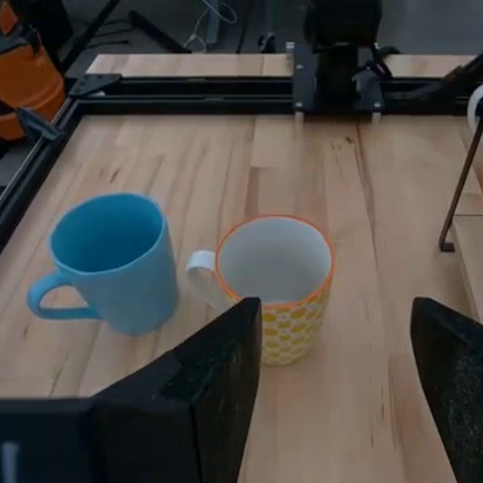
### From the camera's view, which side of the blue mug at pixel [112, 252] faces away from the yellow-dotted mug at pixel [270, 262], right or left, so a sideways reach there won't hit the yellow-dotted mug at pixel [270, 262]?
Left.

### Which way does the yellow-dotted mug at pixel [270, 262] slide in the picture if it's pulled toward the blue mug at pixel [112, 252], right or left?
Left.

